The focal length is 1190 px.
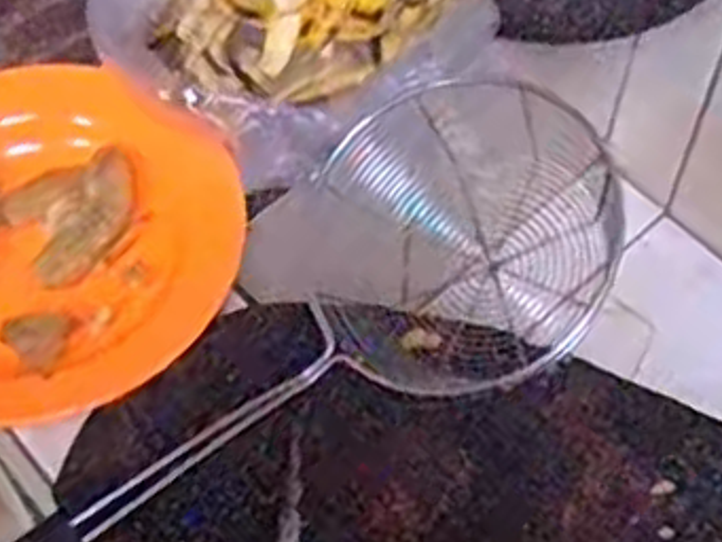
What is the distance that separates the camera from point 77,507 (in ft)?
1.68

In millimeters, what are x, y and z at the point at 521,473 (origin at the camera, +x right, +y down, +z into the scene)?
(72, 89, 540)

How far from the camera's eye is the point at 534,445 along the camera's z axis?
1.797ft

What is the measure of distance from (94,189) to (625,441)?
0.976ft

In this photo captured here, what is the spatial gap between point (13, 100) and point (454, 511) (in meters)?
0.32

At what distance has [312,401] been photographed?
1.755 feet

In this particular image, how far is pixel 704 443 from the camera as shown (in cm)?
55.5

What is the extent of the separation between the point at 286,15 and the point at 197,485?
9.15 inches

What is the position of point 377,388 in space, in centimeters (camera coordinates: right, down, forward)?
(0.8, 5.2, 54.2)

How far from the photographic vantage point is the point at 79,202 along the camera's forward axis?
62.6 centimetres

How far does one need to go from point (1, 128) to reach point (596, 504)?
1.175ft

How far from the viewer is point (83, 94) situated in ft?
2.08

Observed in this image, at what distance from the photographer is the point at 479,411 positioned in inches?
21.70

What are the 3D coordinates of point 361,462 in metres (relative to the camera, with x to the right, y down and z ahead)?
(0.000, 0.083, 0.530)

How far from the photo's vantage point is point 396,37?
2.088ft

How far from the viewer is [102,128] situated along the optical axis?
636 mm

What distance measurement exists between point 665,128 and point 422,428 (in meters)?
0.45

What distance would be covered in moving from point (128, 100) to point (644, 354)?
476mm
